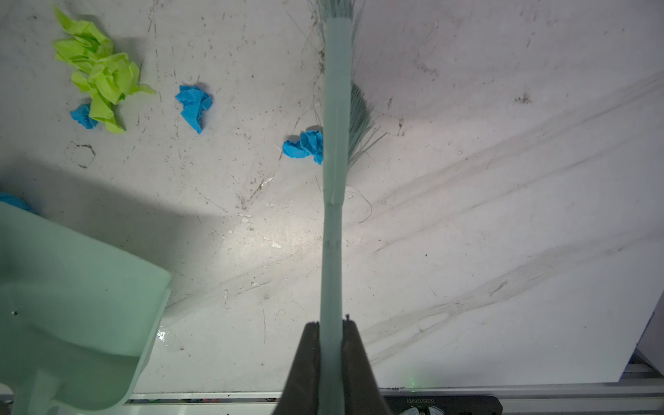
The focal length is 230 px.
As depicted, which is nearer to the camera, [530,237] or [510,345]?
[530,237]

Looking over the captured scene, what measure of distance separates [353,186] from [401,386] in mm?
242

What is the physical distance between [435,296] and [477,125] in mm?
158

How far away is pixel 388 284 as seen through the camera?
235 mm

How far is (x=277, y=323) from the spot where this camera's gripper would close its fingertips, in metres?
0.18

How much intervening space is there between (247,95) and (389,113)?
4.44 inches

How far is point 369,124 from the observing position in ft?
0.62

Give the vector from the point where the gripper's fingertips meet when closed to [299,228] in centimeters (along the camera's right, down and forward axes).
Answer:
(-2.5, -2.7, 12.1)

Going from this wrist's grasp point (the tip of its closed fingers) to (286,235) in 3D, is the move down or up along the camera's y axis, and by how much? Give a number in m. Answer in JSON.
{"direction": "up", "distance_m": 0.020}

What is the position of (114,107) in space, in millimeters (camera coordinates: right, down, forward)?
(-167, -69, 183)

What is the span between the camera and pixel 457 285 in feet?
0.78

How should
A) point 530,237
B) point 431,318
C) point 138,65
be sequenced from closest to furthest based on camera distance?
point 138,65 < point 530,237 < point 431,318

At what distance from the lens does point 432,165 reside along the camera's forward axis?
20.0cm

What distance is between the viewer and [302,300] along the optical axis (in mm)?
240

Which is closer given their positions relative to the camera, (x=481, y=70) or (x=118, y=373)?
(x=481, y=70)

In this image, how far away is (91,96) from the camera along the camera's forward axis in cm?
17.6

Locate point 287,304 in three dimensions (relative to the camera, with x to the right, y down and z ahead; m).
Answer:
(-0.041, 0.100, 0.241)

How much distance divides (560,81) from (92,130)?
0.37 m

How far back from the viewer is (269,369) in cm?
26.7

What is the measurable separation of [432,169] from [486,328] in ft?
0.60

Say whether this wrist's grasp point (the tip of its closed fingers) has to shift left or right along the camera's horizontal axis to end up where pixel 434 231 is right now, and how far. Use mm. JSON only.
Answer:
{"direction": "right", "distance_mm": 101}

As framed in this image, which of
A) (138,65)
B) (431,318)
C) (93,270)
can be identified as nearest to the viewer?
(138,65)

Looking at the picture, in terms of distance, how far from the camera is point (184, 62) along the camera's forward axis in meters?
0.17

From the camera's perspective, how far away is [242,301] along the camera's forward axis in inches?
9.40

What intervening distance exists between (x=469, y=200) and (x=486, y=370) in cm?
20.4

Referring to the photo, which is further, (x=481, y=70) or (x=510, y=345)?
(x=510, y=345)

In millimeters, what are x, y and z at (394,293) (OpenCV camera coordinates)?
(68, 88, 238)
